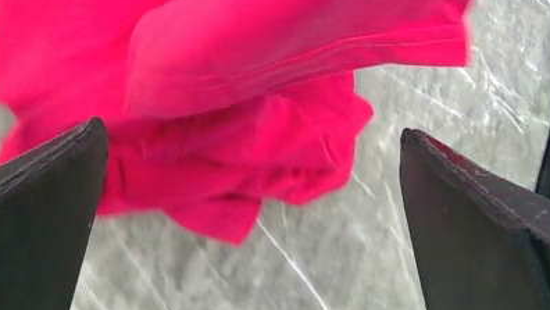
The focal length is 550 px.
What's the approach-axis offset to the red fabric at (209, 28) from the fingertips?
46 millimeters.

